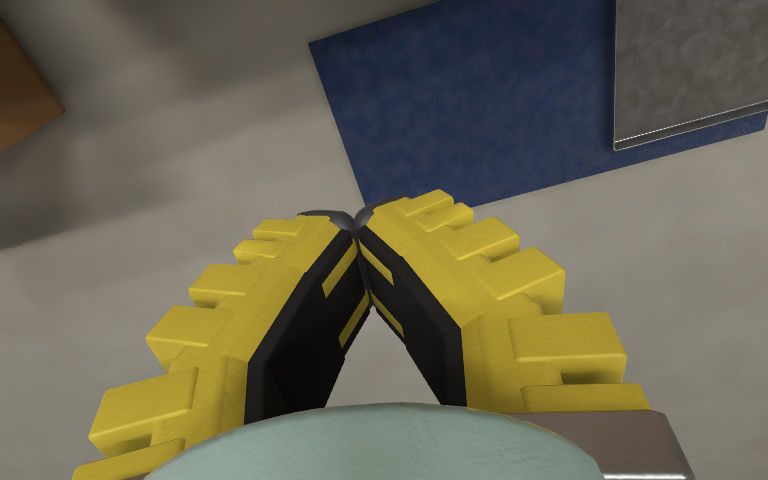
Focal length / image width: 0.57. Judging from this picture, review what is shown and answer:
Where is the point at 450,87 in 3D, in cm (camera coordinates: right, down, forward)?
(19.3, -44.2, 130.1)

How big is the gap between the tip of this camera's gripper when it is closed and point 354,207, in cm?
141.6

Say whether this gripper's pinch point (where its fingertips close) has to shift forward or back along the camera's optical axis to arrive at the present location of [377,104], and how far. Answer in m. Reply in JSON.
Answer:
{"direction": "forward", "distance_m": 1.199}

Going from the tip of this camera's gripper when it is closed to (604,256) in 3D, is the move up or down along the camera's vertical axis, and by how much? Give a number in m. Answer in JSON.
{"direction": "down", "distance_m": 0.054}

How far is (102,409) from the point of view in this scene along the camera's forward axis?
0.07 meters

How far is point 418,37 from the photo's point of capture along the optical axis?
1.22m

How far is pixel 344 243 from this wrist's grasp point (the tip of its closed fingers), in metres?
0.01

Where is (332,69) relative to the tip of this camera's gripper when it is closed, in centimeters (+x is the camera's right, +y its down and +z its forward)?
(-13.9, -48.6, 113.7)

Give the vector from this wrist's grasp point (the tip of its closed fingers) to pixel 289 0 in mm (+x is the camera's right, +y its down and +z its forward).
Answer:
(-240, -630, 1046)

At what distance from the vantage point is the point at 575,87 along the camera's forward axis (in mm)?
1322

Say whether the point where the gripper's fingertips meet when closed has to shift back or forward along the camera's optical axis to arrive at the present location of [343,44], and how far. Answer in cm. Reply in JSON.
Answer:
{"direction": "forward", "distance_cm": 110.1}

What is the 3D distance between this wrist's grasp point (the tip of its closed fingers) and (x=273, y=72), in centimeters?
127.8

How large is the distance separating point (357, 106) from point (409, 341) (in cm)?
128.4

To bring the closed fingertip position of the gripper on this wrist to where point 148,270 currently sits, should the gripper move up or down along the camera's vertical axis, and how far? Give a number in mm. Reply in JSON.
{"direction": "down", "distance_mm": 102}

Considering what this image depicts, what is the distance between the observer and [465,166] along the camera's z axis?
4.748 feet

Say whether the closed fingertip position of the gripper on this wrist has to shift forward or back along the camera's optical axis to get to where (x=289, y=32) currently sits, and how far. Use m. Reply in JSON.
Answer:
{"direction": "forward", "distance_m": 1.089}

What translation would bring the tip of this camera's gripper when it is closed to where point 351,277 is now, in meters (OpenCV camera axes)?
(-0.003, 0.001, -0.005)

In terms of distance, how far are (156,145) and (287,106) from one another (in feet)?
1.39

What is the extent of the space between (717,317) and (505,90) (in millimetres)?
1470

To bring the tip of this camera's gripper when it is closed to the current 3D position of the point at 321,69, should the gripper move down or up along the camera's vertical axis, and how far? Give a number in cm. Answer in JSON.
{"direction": "up", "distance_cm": 48.5}
